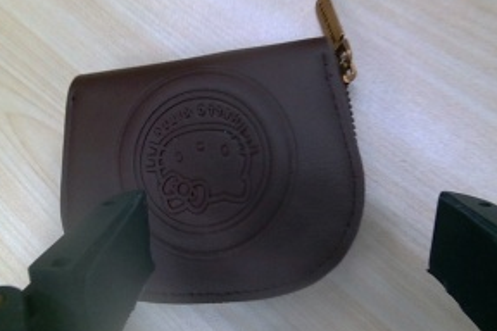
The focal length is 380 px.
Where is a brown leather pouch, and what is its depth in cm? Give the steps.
Location: (218, 131)
Edge pixels: (62, 204), (358, 156)
Apparent size = √((358 − 62)² + (204 − 156)²) = 300 px
Actual size ≈ 10.7 cm
Distance = focal length × actual size ÷ apparent size = 380 × 10.7 ÷ 300 = 13.6 cm
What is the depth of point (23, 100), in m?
0.177
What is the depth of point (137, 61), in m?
0.164
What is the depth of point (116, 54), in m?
0.166
